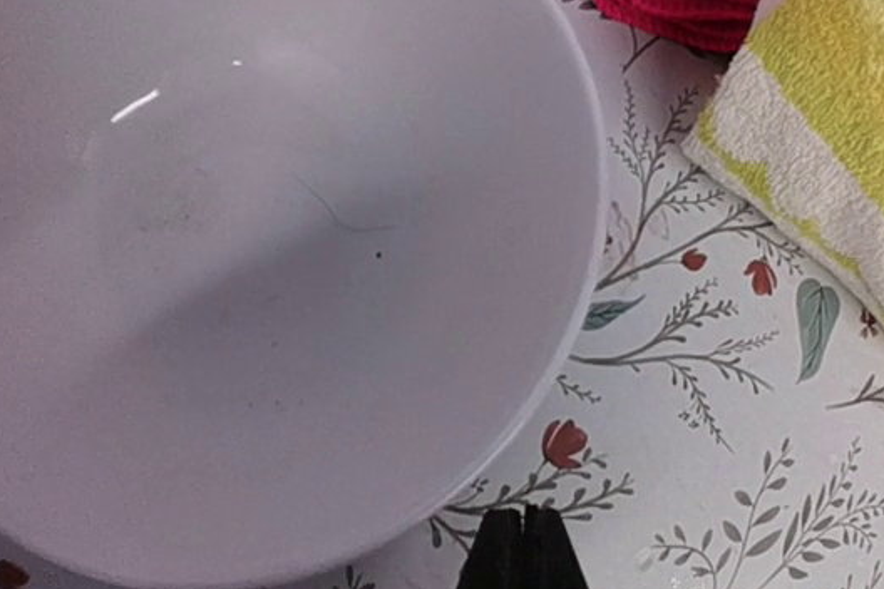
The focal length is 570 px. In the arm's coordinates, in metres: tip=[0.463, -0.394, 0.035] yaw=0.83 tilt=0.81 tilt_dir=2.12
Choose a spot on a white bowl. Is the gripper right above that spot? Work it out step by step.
White bowl: at (297, 168)
Spot straight below the gripper: (487, 511)
Error right in the picture ~ -0.046 m
Error up in the picture ~ 0.071 m
Picture right, in the arm's axes = (cos(yaw), sin(yaw)) = (cos(0.83), sin(0.83)) = (0.675, 0.738)
Picture up, in the arm's axes = (-sin(yaw), cos(yaw)) = (-0.738, 0.675)
Move = error right * picture right + error up * picture up = -0.046 * (0.675, 0.738) + 0.071 * (-0.738, 0.675) = (-0.083, 0.014) m
Target = tip + move = (0.463, -0.394) + (-0.083, 0.014) = (0.380, -0.380) m
Length of the move = sqrt((-0.083)**2 + 0.014**2) = 0.084 m
Lined up (within 0.02 m)? 0.084 >= 0.02, so no
